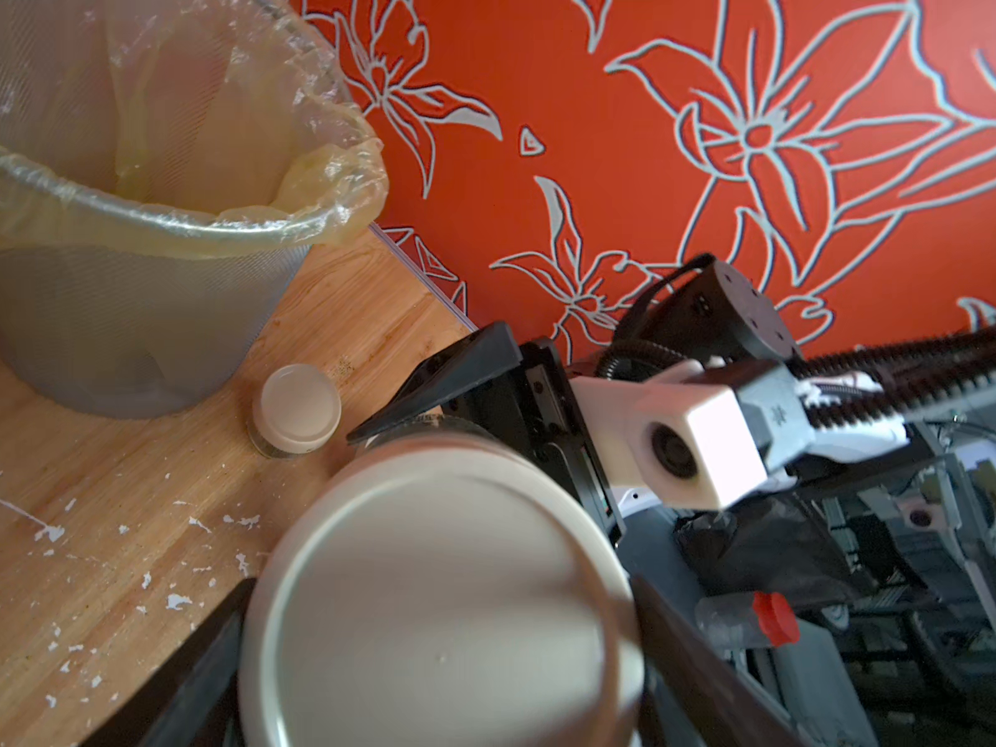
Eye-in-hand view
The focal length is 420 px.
What's the camera's distance to the bin at (129, 154)?
Close to 39.1 cm.
For a two-finger grasp, how wide is the lid at (294, 408)?
8.2 cm wide.
Can you tell how far the lid at (294, 408) is from the camera?
I'd say 40.7 cm.
Distance of the lid at (294, 408) relative to the bin at (129, 154)?
Straight line: 27.0 cm.
